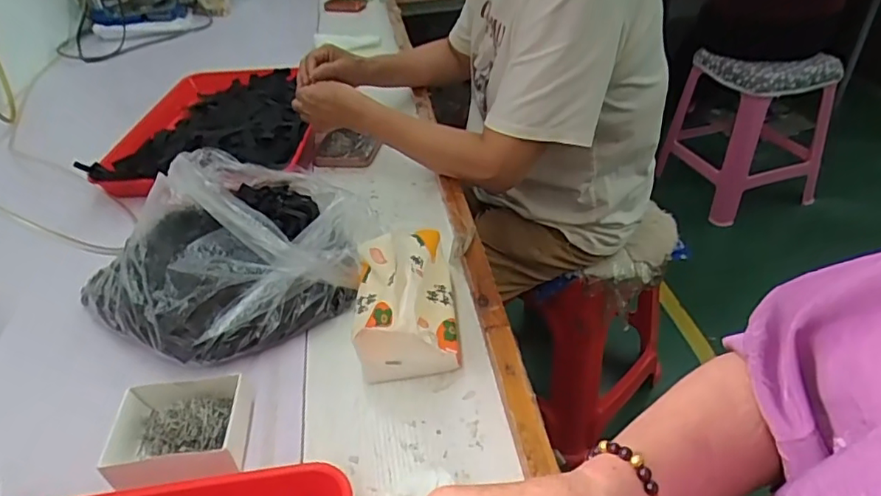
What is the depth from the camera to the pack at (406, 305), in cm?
55.4
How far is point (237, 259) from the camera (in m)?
0.559
